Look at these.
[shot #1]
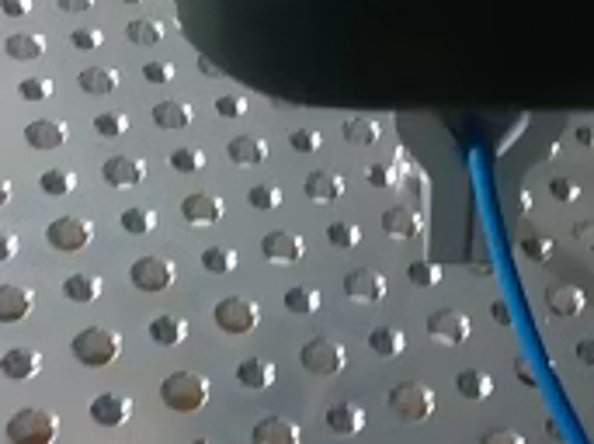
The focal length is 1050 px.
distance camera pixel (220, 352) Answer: In this image, the depth of pixel (220, 352) is roughly 21.6 centimeters.
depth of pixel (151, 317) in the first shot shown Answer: The camera is separated from pixel (151, 317) in the first shot shown by 22.0 centimeters.
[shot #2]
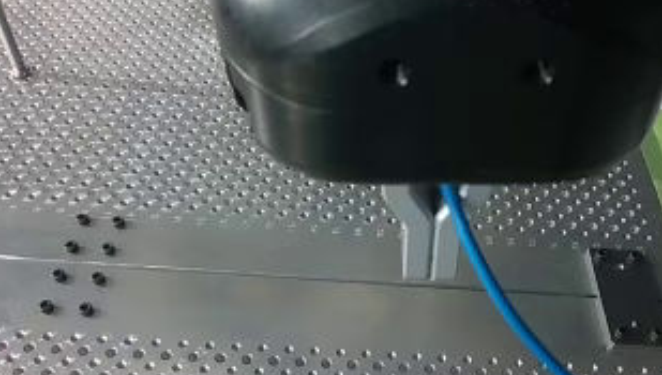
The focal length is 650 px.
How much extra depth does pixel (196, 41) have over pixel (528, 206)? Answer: Relative to pixel (528, 206), pixel (196, 41) is further back by 16.2 centimeters.
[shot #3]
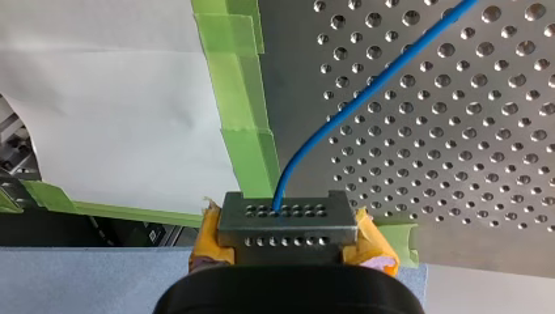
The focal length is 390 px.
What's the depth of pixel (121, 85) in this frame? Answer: The distance from the camera to pixel (121, 85) is 32.6 centimeters.
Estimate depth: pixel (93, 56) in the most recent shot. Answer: The image puts pixel (93, 56) in the most recent shot at a depth of 31.5 centimeters.
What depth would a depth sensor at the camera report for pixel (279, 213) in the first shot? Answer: The range from the camera to pixel (279, 213) in the first shot is 23.7 centimeters.
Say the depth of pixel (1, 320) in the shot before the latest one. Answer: The image puts pixel (1, 320) in the shot before the latest one at a depth of 51.3 centimeters.
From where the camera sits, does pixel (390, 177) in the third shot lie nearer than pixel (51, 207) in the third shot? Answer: yes
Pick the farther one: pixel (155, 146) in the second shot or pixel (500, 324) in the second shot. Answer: When pixel (155, 146) in the second shot and pixel (500, 324) in the second shot are compared by camera distance, the farther is pixel (155, 146) in the second shot.
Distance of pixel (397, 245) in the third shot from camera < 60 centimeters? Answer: yes
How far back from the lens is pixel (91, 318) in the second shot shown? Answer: Seen from the camera, pixel (91, 318) in the second shot shown lies at a depth of 51.6 centimeters.
